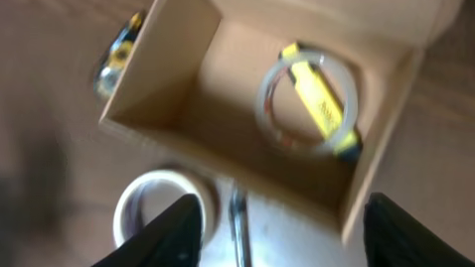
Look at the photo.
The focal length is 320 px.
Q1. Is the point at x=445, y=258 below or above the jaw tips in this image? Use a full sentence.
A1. In the image, the point at x=445, y=258 is below the jaw tips.

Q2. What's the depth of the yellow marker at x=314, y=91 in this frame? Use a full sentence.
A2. The distance between the lens and the yellow marker at x=314, y=91 is 0.293 m.

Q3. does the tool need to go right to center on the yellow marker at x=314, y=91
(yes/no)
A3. Yes.

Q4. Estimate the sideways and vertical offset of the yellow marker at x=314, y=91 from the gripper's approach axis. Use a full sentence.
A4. To line the gripper up with the yellow marker at x=314, y=91 in its own frame, it should move 0.029 m right and 0.043 m down.

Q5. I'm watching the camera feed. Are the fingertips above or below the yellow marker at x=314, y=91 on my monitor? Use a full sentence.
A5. The fingertips appear below the yellow marker at x=314, y=91 in the photo.

